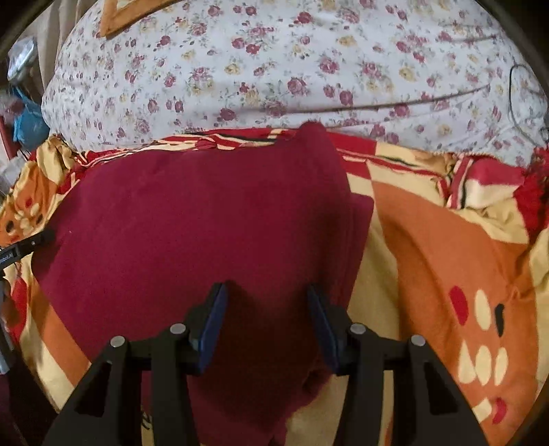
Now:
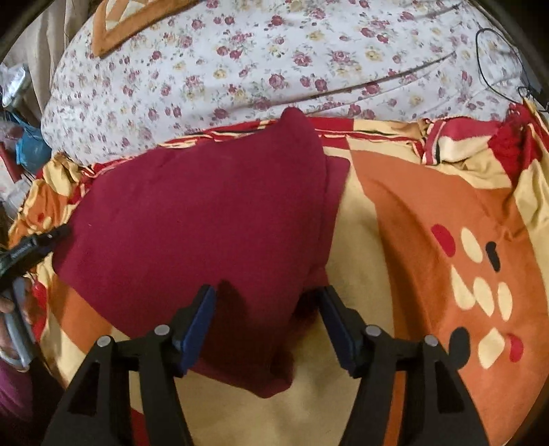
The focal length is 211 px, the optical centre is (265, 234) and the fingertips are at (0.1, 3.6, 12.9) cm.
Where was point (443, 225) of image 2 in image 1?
[460, 287]
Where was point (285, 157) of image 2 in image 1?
[302, 178]
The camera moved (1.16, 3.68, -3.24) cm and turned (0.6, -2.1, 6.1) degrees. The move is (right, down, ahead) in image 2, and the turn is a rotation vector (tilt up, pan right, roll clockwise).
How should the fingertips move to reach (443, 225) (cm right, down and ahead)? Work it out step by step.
Same point in image 1: (460, 287)
Lens distortion: too large to triangulate
Depth by eye ≈ 14.5 cm
Right of the camera ≈ 16.8 cm
Down from the camera ≈ -0.9 cm
From the fingertips = (right, down, depth) - fingertips = (16.8, -0.9, 14.5) - (0.1, 3.6, 12.9) = (16.7, -4.5, 1.6) cm
Would the fingertips close on that exact spot? no
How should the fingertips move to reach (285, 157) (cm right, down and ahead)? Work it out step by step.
Same point in image 1: (302, 178)
Lens distortion: too large to triangulate
Depth by eye ≈ 18.6 cm
Right of the camera ≈ 1.9 cm
Down from the camera ≈ -7.1 cm
From the fingertips = (right, down, depth) - fingertips = (1.9, -7.1, 18.6) - (0.1, 3.6, 12.9) = (1.8, -10.7, 5.7) cm
Would the fingertips close on that exact spot? no
